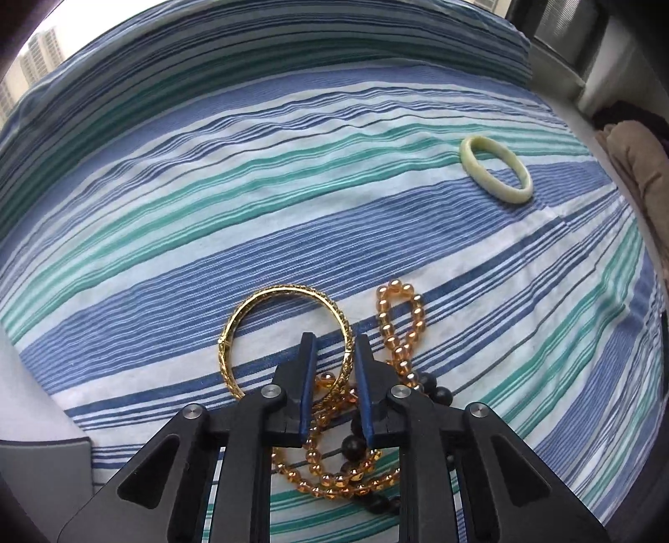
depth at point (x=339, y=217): 15.0 centimeters.
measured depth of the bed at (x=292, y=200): 15.3 centimeters.
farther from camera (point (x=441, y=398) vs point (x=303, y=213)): Point (x=303, y=213).
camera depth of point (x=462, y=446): 6.1 centimeters.
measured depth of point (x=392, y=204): 15.6 centimeters.
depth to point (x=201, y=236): 14.1 centimeters.
